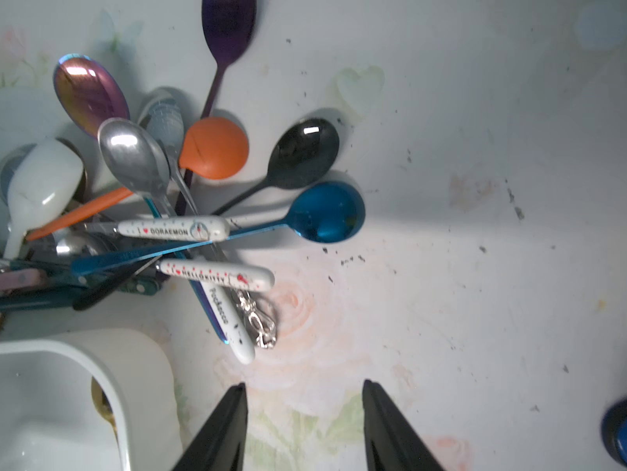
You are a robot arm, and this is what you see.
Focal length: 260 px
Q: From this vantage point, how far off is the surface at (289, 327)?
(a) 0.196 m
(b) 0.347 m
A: a
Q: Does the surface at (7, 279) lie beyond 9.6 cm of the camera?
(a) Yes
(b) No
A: a
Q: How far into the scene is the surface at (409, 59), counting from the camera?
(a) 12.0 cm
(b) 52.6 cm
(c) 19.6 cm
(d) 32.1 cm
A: c
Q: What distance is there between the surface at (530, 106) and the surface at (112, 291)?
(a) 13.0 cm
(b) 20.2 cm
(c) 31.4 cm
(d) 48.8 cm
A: c
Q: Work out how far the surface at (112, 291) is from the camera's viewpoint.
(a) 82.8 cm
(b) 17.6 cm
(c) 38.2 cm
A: b
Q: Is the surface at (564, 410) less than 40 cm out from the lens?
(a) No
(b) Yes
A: b
